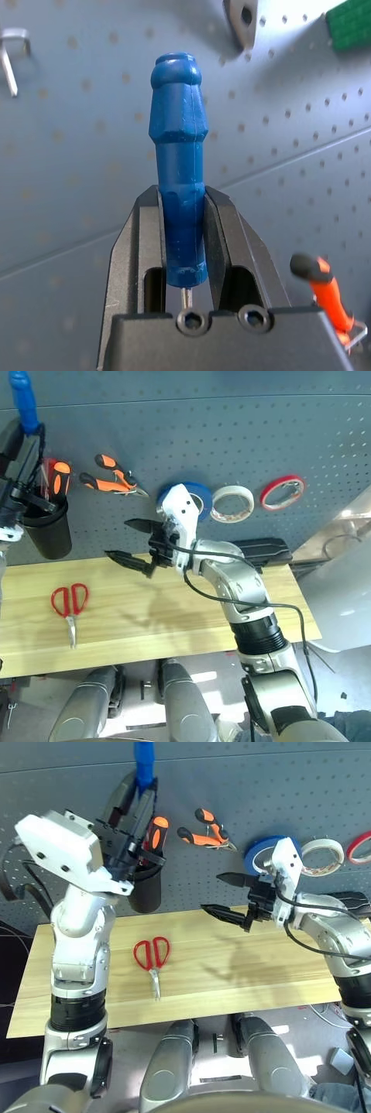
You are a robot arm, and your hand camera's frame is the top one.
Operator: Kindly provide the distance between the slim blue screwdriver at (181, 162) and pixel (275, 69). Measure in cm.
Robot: 20
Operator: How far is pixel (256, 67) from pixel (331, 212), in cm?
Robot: 15
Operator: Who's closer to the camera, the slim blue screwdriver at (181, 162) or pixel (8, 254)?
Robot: slim blue screwdriver at (181, 162)
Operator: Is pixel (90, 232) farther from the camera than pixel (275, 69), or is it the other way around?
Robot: pixel (275, 69)
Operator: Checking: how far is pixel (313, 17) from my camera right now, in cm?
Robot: 29
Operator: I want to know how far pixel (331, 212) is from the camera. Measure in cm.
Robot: 28
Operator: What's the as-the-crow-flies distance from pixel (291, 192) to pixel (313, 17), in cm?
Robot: 17
